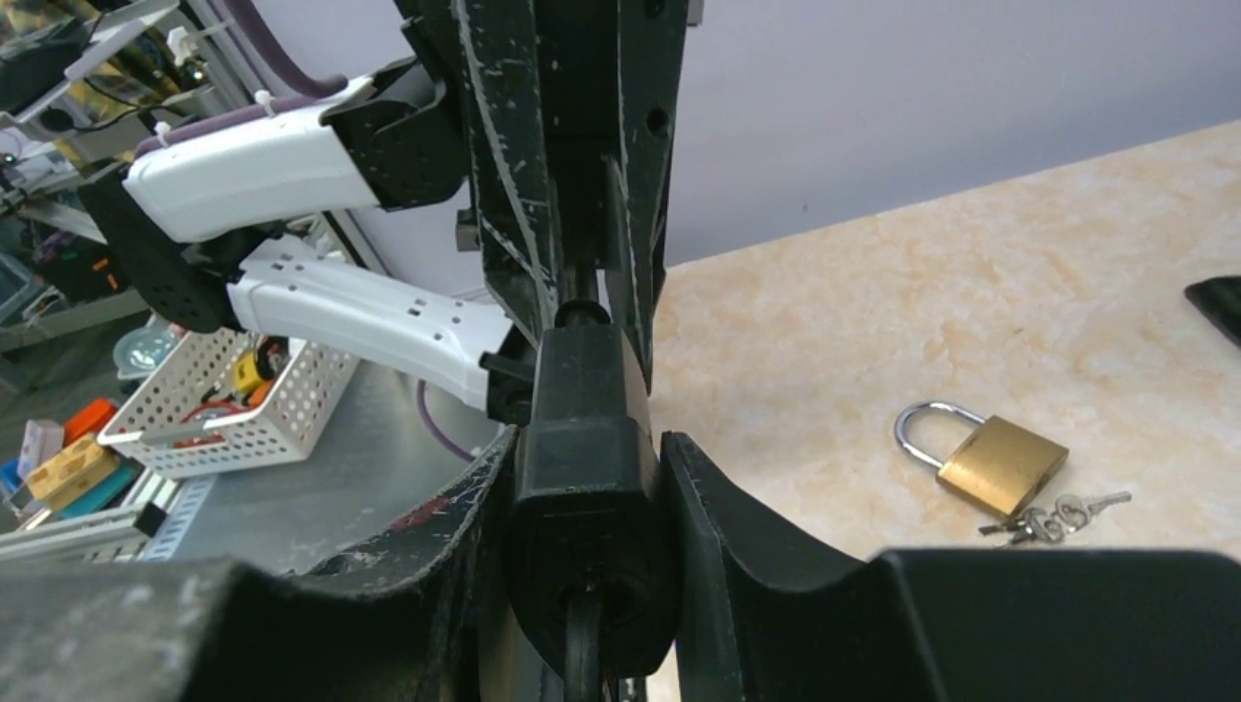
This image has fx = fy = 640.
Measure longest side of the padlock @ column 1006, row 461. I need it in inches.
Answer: 4.1 in
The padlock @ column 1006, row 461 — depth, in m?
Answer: 0.406 m
